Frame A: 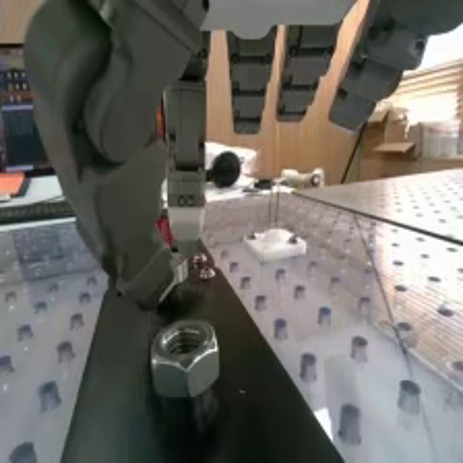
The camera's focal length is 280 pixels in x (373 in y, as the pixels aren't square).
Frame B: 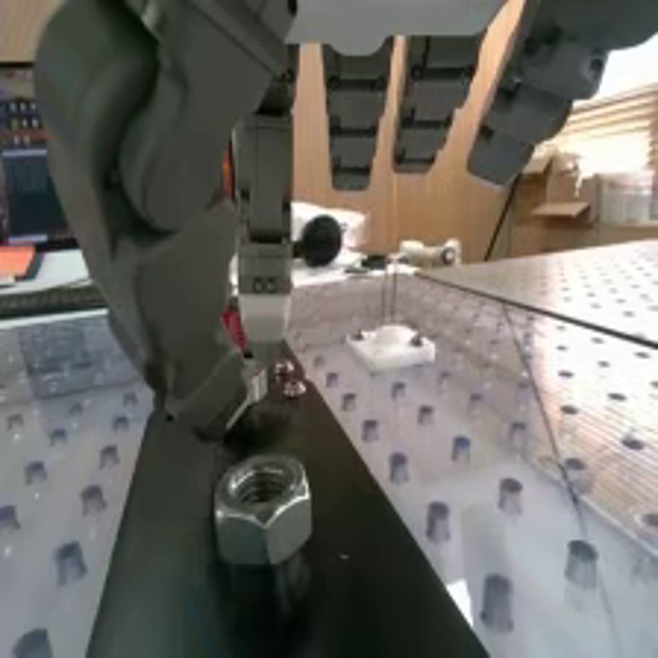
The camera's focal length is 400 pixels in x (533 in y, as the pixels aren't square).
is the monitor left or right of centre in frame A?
left
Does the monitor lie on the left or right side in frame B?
left
